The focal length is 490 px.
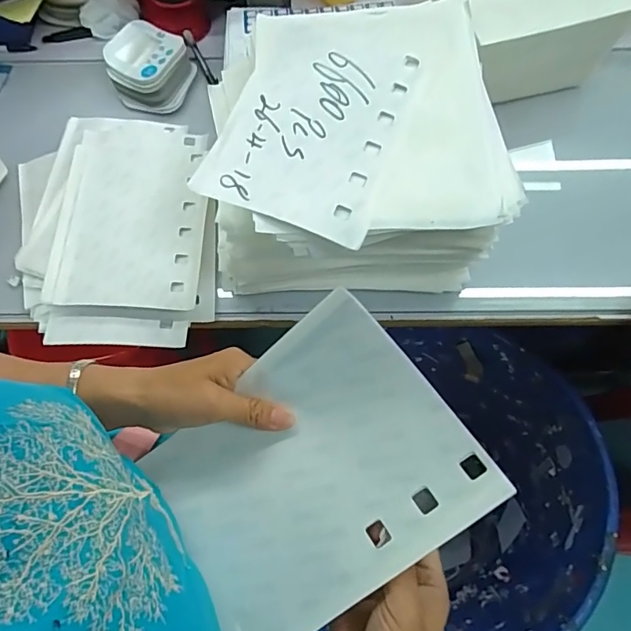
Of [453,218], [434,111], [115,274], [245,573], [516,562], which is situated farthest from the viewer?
[516,562]

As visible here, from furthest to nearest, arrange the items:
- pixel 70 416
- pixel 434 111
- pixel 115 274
pixel 115 274 → pixel 434 111 → pixel 70 416

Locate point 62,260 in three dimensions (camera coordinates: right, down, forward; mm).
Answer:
(-298, -64, 571)

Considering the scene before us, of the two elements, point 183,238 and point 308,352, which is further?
point 183,238

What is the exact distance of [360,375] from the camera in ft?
1.092

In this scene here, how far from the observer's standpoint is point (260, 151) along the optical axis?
1.518 feet

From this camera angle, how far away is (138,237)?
59.2 centimetres

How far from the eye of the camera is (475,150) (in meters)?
0.488

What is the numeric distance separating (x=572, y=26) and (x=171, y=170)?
20.36 inches

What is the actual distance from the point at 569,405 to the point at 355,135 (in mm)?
554

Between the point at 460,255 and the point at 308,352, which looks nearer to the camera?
the point at 308,352

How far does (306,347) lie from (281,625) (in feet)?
0.601

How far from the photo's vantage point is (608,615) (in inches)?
66.90

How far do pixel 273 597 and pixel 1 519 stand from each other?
0.602ft

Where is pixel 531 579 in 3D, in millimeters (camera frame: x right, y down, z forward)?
(343, 420, 775)

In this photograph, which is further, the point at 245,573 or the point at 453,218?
the point at 453,218

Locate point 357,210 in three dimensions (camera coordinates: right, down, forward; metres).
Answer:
(0.037, -0.093, 0.443)

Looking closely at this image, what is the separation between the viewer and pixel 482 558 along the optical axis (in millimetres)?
964

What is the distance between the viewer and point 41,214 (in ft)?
1.964

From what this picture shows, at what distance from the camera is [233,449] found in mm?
357

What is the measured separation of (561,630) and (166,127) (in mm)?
839

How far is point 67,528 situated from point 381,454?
0.191 m

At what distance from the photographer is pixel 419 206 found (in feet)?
1.470
